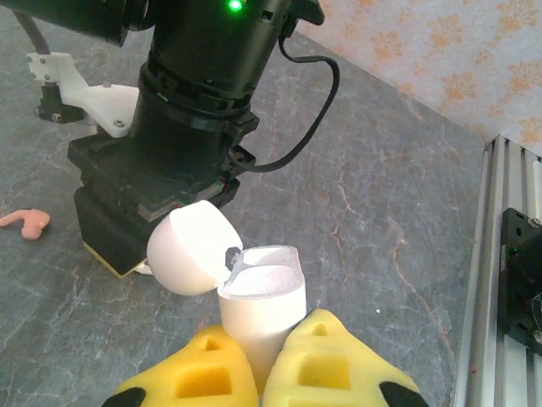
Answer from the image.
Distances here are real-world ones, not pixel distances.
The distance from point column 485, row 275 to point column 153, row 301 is 341 millimetres.
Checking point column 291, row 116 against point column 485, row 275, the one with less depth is point column 485, row 275.
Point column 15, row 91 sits 343 millimetres from the camera.
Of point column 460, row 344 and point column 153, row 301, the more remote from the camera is point column 460, row 344.
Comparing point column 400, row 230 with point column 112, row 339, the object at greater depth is point column 400, row 230.
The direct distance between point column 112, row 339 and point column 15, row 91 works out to 265 millimetres.
